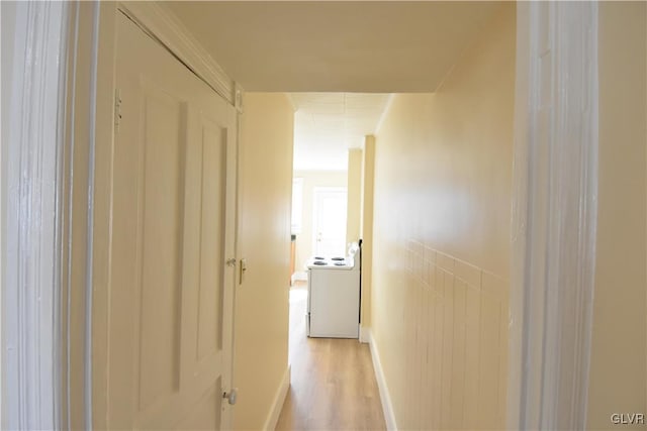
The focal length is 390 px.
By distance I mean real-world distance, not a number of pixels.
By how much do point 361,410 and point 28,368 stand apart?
2.77 meters

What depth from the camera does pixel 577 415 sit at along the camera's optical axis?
1.81ft

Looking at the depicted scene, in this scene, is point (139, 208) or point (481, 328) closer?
point (139, 208)

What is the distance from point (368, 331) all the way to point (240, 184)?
3.34 m

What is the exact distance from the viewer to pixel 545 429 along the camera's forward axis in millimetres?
563

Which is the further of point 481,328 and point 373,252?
point 373,252

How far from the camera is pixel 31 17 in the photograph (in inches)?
21.9

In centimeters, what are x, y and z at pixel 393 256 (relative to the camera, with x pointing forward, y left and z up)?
(274, -49, -29)

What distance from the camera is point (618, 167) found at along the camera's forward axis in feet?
1.78

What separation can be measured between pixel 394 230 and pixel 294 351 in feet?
6.92

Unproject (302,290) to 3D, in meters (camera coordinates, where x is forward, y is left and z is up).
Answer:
(7.50, 0.40, -1.43)

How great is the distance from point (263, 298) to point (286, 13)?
167 cm

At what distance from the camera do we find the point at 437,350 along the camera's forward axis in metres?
1.53

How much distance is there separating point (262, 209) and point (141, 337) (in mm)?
1334

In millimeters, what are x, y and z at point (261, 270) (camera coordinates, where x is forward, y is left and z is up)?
(2195, 347, -305)

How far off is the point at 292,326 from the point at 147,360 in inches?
167

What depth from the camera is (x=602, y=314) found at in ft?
1.79

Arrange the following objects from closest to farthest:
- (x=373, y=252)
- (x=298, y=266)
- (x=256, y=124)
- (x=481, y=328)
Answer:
1. (x=481, y=328)
2. (x=256, y=124)
3. (x=373, y=252)
4. (x=298, y=266)

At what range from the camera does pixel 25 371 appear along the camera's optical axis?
0.55 meters

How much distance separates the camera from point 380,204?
3.69 metres

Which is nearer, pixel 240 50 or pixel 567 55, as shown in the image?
pixel 567 55

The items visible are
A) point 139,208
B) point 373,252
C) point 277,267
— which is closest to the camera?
point 139,208

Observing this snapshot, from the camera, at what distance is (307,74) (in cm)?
137
